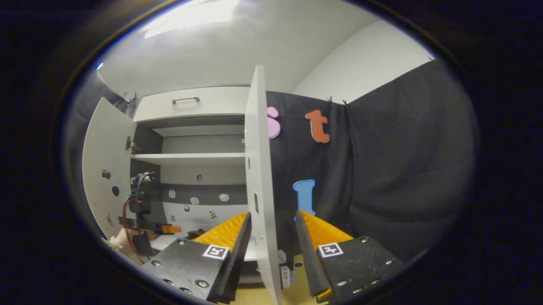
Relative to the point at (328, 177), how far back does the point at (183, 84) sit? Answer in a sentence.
It's 0.740 meters deeper.
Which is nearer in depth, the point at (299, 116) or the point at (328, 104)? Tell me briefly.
Should be the point at (299, 116).
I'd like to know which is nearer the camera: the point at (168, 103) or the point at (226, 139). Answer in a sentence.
I'd say the point at (168, 103).
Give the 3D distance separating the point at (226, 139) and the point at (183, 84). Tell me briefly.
~1.858 meters
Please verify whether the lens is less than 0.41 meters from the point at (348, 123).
No.
